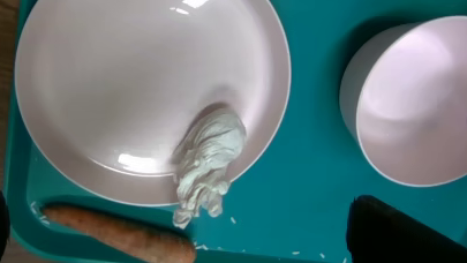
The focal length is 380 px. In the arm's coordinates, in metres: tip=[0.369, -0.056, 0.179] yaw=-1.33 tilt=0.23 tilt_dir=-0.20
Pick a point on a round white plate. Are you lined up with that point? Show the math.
Round white plate: pixel (151, 45)
Going straight down, the gripper lands at: (153, 64)
Error right in the picture ≈ -0.001 m
Error up in the picture ≈ 0.014 m
Picture right, in the arm's axes = (cos(yaw), sin(yaw)) = (cos(-1.33), sin(-1.33)) = (0.238, -0.971)
Picture up, in the arm's axes = (-sin(yaw), cos(yaw)) = (0.971, 0.238)
Move = error right * picture right + error up * picture up = -0.001 * (0.238, -0.971) + 0.014 * (0.971, 0.238) = (0.013, 0.004) m
Target = tip + move = (0.369, -0.056) + (0.013, 0.004) = (0.382, -0.052) m
Distance to move = sqrt(0.013^2 + 0.004^2) = 0.014 m
Lined up (within 0.02 m)? 0.014 < 0.02, so yes
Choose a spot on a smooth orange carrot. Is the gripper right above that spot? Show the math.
Smooth orange carrot: pixel (159, 247)
Going straight down, the gripper lands at: (153, 64)
Error right in the picture ≈ 0.003 m
Error up in the picture ≈ -0.141 m
Picture right, in the arm's axes = (cos(yaw), sin(yaw)) = (cos(-1.33), sin(-1.33)) = (0.238, -0.971)
Picture up, in the arm's axes = (-sin(yaw), cos(yaw)) = (0.971, 0.238)
Move = error right * picture right + error up * picture up = 0.003 * (0.238, -0.971) + (-0.141) * (0.971, 0.238) = (-0.136, -0.036) m
Target = tip + move = (0.369, -0.056) + (-0.136, -0.036) = (0.233, -0.092) m
Distance to move = sqrt((-0.136)^2 + (-0.036)^2) = 0.141 m
Lined up (within 0.02 m)? 0.141 >= 0.02, so no
